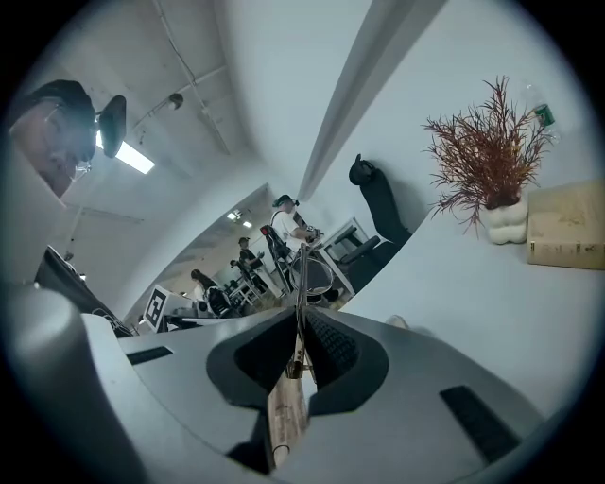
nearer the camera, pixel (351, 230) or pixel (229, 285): pixel (351, 230)
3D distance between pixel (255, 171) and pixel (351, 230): 2.26 m
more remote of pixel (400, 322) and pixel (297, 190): pixel (297, 190)
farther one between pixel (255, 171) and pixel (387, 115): pixel (255, 171)
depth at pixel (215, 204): 2.43 m
